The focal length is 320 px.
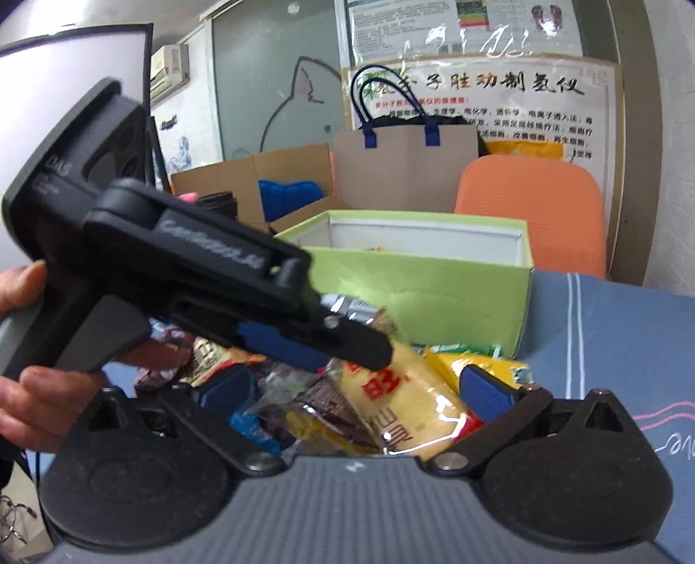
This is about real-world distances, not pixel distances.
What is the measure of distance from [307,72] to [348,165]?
609 millimetres

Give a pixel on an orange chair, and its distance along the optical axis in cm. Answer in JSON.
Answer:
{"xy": [534, 204], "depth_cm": 61.5}

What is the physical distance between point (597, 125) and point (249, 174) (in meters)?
0.991

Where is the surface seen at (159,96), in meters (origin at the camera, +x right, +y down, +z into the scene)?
(-1.335, -1.291, 1.592)

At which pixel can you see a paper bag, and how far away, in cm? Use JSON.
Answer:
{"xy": [404, 174], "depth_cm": 84.5}

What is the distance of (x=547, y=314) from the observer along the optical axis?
31.9cm

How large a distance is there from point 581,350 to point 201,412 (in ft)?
1.052

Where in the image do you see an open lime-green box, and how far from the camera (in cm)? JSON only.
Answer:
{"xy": [413, 286], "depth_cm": 27.9}

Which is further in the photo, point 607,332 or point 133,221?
point 607,332

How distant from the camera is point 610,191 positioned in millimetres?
754

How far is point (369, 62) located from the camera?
96.2cm

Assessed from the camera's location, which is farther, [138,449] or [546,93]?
[546,93]

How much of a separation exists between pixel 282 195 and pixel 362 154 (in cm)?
28.3

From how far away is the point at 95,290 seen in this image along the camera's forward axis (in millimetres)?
106

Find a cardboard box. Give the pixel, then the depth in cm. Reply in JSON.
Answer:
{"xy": [269, 178], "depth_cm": 101.8}

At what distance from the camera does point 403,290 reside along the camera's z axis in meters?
0.284

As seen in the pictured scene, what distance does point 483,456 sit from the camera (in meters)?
0.057

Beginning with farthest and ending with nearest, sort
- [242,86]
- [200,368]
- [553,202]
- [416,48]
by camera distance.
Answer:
[242,86] → [416,48] → [553,202] → [200,368]

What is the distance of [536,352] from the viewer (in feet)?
0.882

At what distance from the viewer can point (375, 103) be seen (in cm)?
102.3

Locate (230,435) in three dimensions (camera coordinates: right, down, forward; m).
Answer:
(-0.028, 0.032, 0.062)
